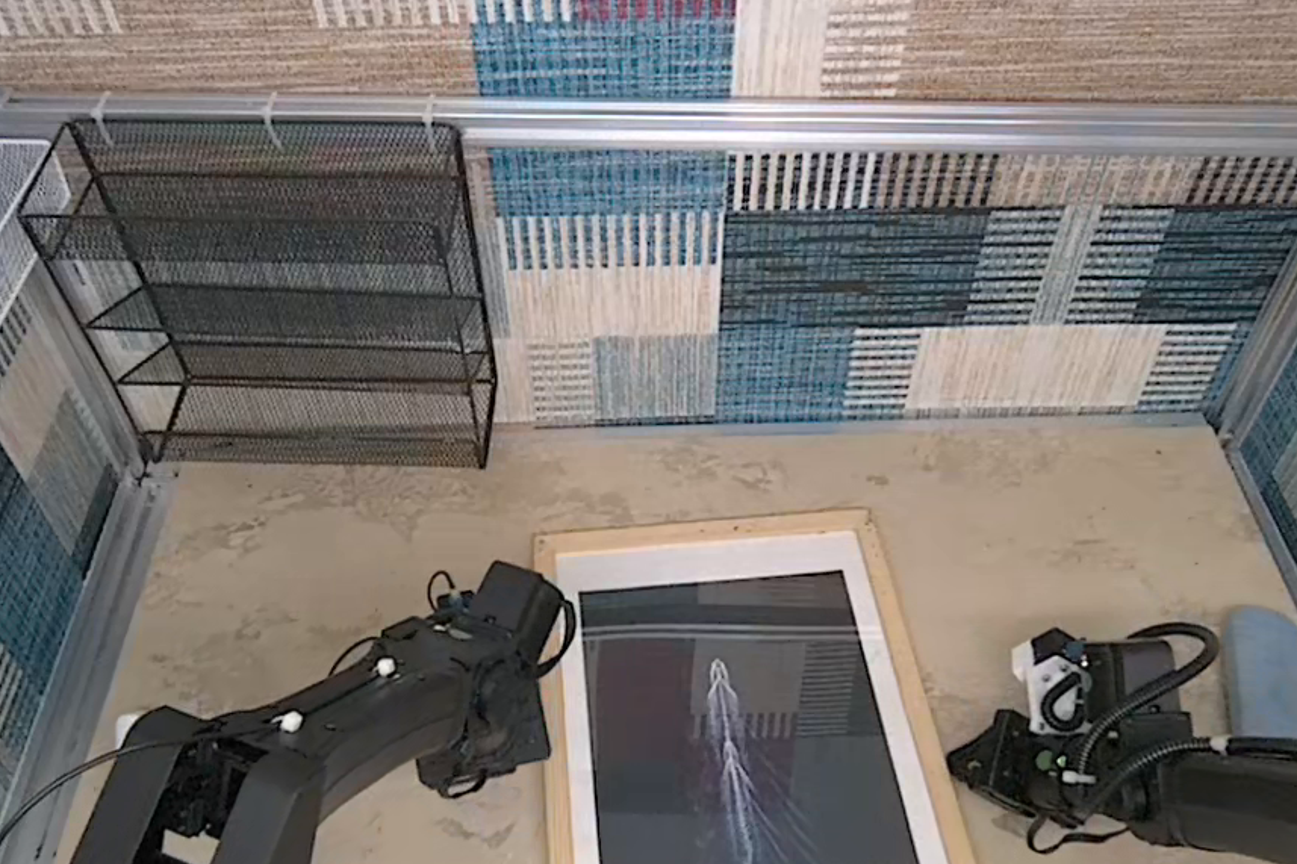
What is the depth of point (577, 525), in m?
1.164
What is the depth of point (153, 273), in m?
1.107
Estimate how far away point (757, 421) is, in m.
1.275
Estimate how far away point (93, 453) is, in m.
1.204
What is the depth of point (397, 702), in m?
0.624
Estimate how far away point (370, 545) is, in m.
1.150
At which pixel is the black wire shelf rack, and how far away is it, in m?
(256, 291), 1.128 m
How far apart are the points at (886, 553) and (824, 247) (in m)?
0.303
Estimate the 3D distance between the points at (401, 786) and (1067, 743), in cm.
53.8
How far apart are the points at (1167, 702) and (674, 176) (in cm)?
61.1
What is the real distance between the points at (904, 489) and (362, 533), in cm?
55.9
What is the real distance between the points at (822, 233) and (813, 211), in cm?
2.8
